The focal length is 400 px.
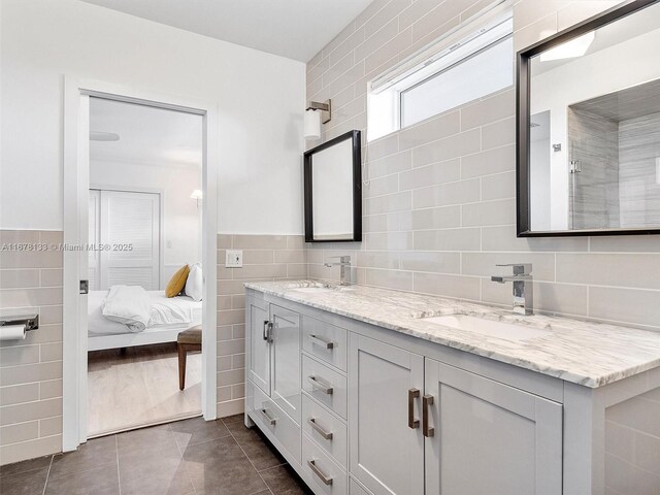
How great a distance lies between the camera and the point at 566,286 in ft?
4.43

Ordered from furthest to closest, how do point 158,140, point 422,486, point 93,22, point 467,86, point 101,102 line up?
1. point 158,140
2. point 101,102
3. point 93,22
4. point 467,86
5. point 422,486

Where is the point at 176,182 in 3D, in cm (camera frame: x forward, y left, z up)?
(620, 236, 101)

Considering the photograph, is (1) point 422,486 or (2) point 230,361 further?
(2) point 230,361

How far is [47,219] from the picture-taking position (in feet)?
7.13

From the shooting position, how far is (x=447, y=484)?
1075mm

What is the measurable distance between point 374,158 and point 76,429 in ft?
7.36

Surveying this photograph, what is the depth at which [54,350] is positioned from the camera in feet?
7.17

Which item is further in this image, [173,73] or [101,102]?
[101,102]

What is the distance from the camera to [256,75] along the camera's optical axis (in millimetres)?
2814

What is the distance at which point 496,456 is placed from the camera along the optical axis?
0.94 meters

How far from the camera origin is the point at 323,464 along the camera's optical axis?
165 cm

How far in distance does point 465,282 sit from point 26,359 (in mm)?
2266

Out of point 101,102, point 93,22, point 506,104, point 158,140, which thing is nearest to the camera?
point 506,104

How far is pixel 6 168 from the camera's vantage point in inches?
82.2

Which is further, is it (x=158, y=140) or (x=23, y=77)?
(x=158, y=140)

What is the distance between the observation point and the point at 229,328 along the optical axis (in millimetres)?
2688

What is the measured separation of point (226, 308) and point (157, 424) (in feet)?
2.69

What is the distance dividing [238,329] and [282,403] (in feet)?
2.69

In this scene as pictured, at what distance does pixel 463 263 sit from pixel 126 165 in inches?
217

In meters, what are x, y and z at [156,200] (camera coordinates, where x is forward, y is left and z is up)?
(6.04, 2.61, 0.70)

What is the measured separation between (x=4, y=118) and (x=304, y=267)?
1926 mm

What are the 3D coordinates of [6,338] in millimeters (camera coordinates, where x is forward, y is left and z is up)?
(1987, 1597, -451)
